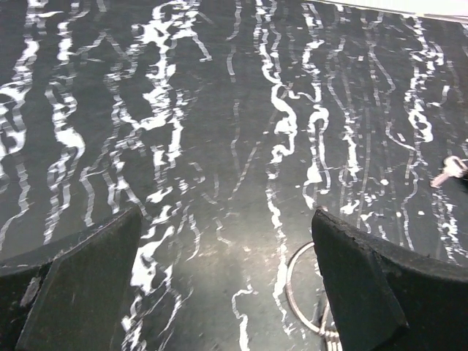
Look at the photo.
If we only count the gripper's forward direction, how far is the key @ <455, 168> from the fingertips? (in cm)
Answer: roughly 13.6 cm
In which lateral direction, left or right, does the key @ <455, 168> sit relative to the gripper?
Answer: right
